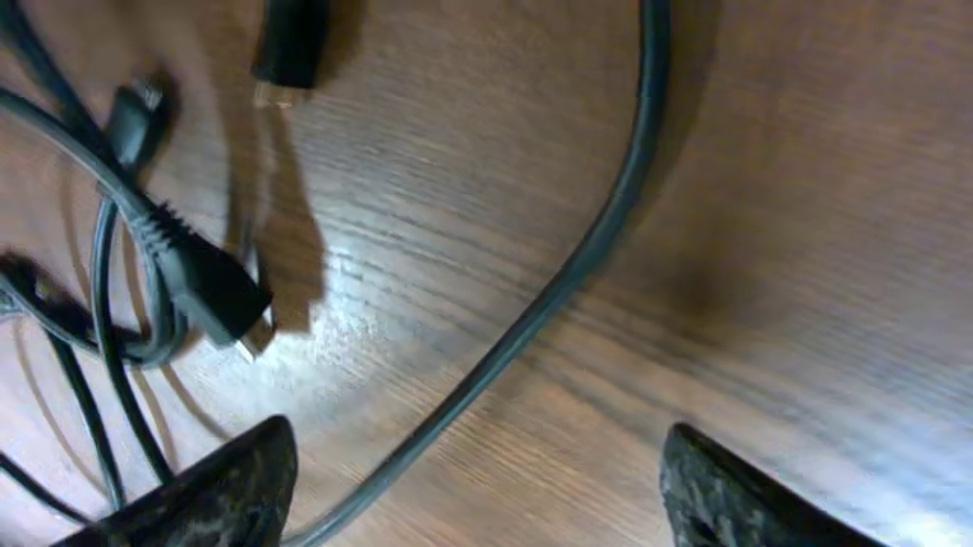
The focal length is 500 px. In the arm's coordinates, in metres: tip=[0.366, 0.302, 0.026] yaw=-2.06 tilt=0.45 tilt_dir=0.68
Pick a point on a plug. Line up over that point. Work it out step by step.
Plug: pixel (289, 66)
Going straight down, the gripper lands at: (539, 376)
Gap right in the image ≈ -0.065 m
Gap up in the image ≈ 0.077 m
Image right, in the arm's axes = (cos(yaw), sin(yaw)) = (cos(-2.06), sin(-2.06)) = (-0.470, -0.883)
Image up, in the arm's axes = (-sin(yaw), cos(yaw)) = (0.883, -0.470)
Move = gap right · image right + gap up · image up = -0.065 · (-0.470, -0.883) + 0.077 · (0.883, -0.470) = (0.099, 0.021) m
Goal = tip + move = (0.366, 0.302) + (0.099, 0.021) = (0.465, 0.323) m
Length of the move = √(0.099² + 0.021²) = 0.101 m
Lined up before the move (within 0.02 m)? 0.101 ≥ 0.02, so no
